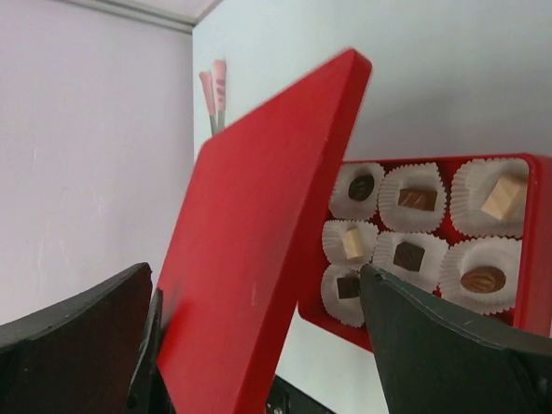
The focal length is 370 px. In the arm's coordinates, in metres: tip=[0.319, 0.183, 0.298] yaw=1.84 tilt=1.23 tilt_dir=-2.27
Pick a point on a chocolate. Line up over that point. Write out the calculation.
Chocolate: pixel (487, 279)
Where the gripper would land: (268, 266)
Error right in the image ≈ -0.037 m (measured parallel to the ground, though from here the point appears right of the landing spot)
Error up in the image ≈ -0.031 m
Image right, in the arm's axes = (cos(yaw), sin(yaw)) = (cos(1.84), sin(1.84)) = (-0.266, 0.964)
Image up, in the arm's axes = (-sin(yaw), cos(yaw)) = (-0.964, -0.266)
Move = error right × image right + error up × image up = -0.037 × (-0.266, 0.964) + (-0.031) × (-0.964, -0.266) = (0.040, -0.027) m
Goal = tip + move = (0.319, 0.183) + (0.040, -0.027) = (0.359, 0.156) m
Distance to move = √(0.040² + (-0.027)²) = 0.048 m
Already lined up (within 0.02 m)? 0.048 ≥ 0.02, so no
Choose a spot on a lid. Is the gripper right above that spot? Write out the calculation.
Lid: pixel (236, 274)
Where the gripper would land: (268, 266)
Error right in the image ≈ -0.033 m
Error up in the image ≈ -0.006 m
Image right, in the arm's axes = (cos(yaw), sin(yaw)) = (cos(1.84), sin(1.84)) = (-0.266, 0.964)
Image up, in the arm's axes = (-sin(yaw), cos(yaw)) = (-0.964, -0.266)
Move = error right × image right + error up × image up = -0.033 × (-0.266, 0.964) + (-0.006) × (-0.964, -0.266) = (0.015, -0.030) m
Goal = tip + move = (0.319, 0.183) + (0.015, -0.030) = (0.334, 0.153) m
Distance to move = √(0.015² + (-0.030)²) = 0.034 m
Lined up (within 0.02 m)? 0.034 ≥ 0.02, so no
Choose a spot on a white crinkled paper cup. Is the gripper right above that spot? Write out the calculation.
White crinkled paper cup: pixel (397, 218)
Where the gripper would land: (268, 266)
Error right in the image ≈ -0.125 m (measured parallel to the ground, though from here the point appears right of the landing spot)
Error up in the image ≈ 0.025 m
Image right, in the arm's axes = (cos(yaw), sin(yaw)) = (cos(1.84), sin(1.84)) = (-0.266, 0.964)
Image up, in the arm's axes = (-sin(yaw), cos(yaw)) = (-0.964, -0.266)
Move = error right × image right + error up × image up = -0.125 × (-0.266, 0.964) + 0.025 × (-0.964, -0.266) = (0.009, -0.127) m
Goal = tip + move = (0.319, 0.183) + (0.009, -0.127) = (0.328, 0.056) m
Distance to move = √(0.009² + (-0.127)²) = 0.127 m
Lined up (within 0.02 m)? 0.127 ≥ 0.02, so no
